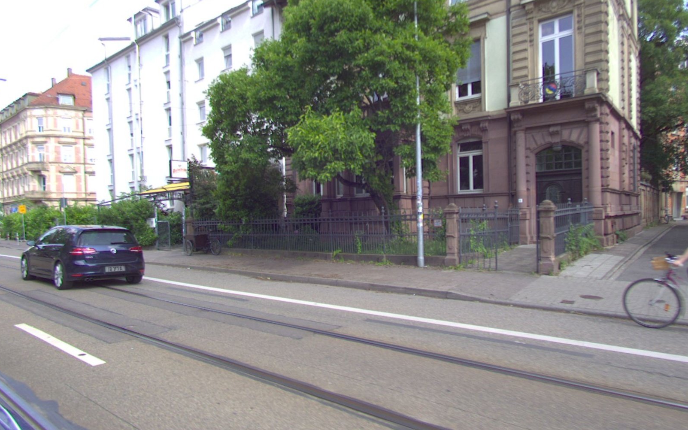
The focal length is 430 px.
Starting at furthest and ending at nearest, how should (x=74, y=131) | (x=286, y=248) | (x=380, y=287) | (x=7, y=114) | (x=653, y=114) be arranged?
(x=7, y=114) → (x=74, y=131) → (x=653, y=114) → (x=286, y=248) → (x=380, y=287)

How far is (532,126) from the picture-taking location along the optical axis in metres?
15.3

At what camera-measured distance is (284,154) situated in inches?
618

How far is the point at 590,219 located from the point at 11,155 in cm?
7134

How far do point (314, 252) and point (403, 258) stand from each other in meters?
4.93

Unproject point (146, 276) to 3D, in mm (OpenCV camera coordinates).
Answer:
(-4299, 1311, 9493)

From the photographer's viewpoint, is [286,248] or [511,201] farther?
[286,248]

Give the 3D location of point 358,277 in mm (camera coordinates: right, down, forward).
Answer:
(383, 1620, 11451)

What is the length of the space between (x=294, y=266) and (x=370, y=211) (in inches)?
194

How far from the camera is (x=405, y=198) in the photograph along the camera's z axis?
1763 cm

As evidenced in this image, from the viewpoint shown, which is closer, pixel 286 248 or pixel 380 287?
pixel 380 287

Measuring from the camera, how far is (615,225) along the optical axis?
1441 cm

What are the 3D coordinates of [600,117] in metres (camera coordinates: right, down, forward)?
(8.59, -3.17, 14.07)

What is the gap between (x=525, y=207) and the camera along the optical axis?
15.6 metres

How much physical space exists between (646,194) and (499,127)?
50.3 ft

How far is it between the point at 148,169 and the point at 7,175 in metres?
42.0

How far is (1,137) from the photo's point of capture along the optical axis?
64.0 m

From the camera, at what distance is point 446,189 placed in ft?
59.0

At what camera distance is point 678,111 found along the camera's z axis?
25223mm

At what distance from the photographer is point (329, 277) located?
11.7 meters

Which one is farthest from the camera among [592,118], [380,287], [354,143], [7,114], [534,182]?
[7,114]

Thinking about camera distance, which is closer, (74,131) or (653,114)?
(653,114)

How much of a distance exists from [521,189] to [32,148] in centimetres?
6078
